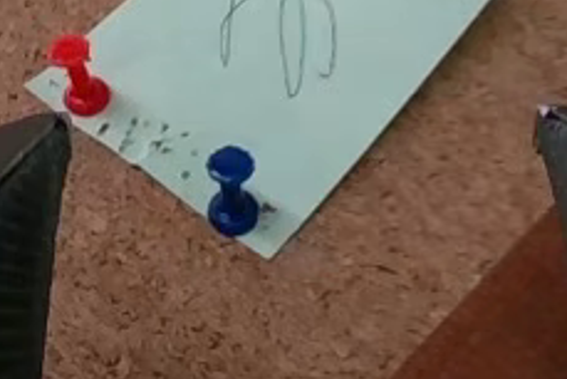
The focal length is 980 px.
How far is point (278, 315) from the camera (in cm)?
12.9
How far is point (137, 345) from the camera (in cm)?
12.6
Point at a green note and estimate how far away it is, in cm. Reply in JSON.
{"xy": [283, 55], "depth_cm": 16.1}
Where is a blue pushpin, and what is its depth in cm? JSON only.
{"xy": [233, 194], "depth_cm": 13.9}
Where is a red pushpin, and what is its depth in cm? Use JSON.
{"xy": [77, 75], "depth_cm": 15.1}
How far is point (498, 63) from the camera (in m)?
0.163
